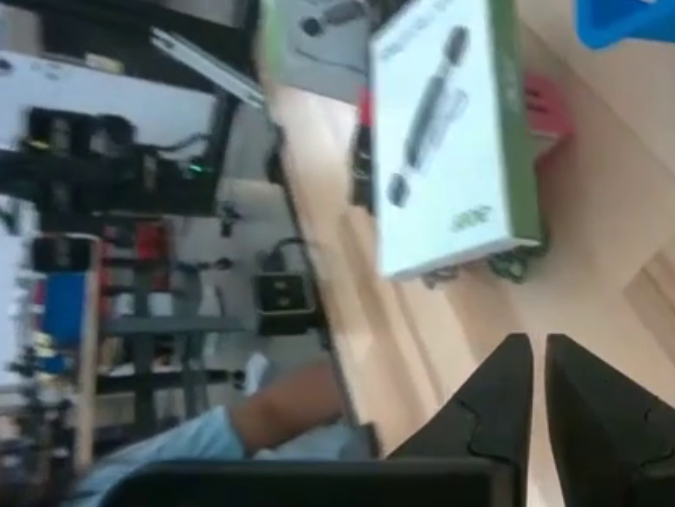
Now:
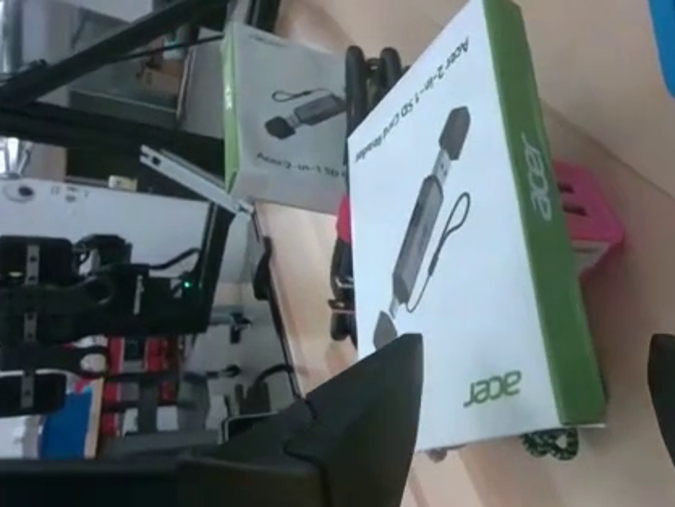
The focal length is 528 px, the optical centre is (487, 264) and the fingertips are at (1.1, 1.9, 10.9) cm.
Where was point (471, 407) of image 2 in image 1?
[456, 231]
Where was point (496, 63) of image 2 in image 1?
out of view
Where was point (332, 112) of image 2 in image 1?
[351, 16]
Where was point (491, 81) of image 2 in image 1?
[482, 7]
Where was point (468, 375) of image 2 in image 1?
[455, 210]
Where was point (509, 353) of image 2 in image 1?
[482, 196]
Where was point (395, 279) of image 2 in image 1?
[406, 150]
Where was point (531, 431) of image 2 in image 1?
[494, 251]
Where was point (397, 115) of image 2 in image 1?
[414, 27]
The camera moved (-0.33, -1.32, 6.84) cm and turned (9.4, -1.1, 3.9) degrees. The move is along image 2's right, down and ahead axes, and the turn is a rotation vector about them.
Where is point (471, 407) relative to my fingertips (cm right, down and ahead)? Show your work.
In image 1: (456, 231)
Lens distortion: small
Corrected for the turn = (456, 231) rotated by (-9.4, 1.1, -3.9) degrees = (467, 320)
Disparity in y = 320 - 407 = -87 px
Pixels from centre = 320 - 264 = 56 px
Depth = (focal length * move down - pixels from centre * move ahead) / disparity = (528 * (-1.32) - 56 * 6.84) / (-87) = (-696.96 - 383.04) / (-87) = -1080 / (-87) = 12.4 cm
Right of the camera = (x - centre x) * depth / focal length = (471 - 487) * 12.4 / 528 = -0.4 cm
Down from the camera = (y - centre y) * depth / focal length = (407 - 264) * 12.4 / 528 = 3.4 cm
From the fingertips = (right, down, depth) - fingertips = (-0.4, 3.4, 12.4) - (1.1, 1.9, 10.9) = (-1.5, 1.5, 1.5) cm
Between the fingers? no
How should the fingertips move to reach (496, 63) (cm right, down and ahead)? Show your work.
In image 1: out of view, so can't triangulate
Estimated depth ≈ 13.5 cm
Right of the camera = (x - centre x) * depth / focal length = (496 - 487) * 13.5 / 528 = 0.2 cm
Down from the camera = (y - centre y) * depth / focal length = (63 - 264) * 13.5 / 528 = -5.1 cm
From the fingertips = (right, down, depth) - fingertips = (0.2, -5.1, 13.5) - (1.1, 1.9, 10.9) = (-0.9, -7.0, 2.6) cm
Between the fingers? no
